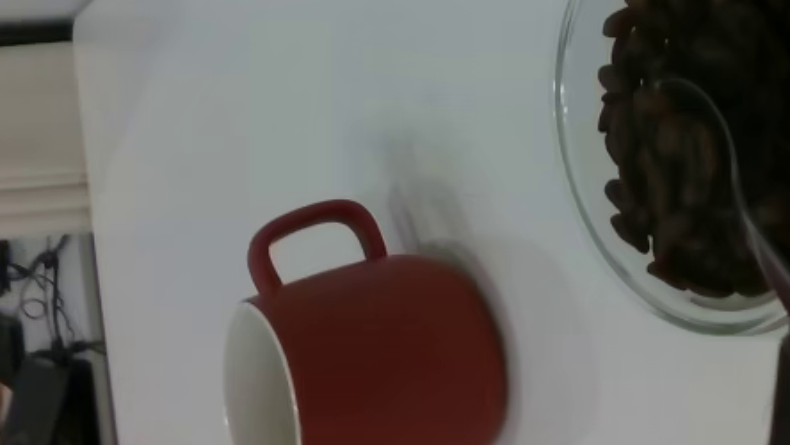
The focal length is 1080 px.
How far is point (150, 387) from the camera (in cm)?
86.2
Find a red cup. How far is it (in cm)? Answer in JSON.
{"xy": [367, 383], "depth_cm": 37.8}
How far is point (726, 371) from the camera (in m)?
0.318
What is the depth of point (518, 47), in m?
0.394
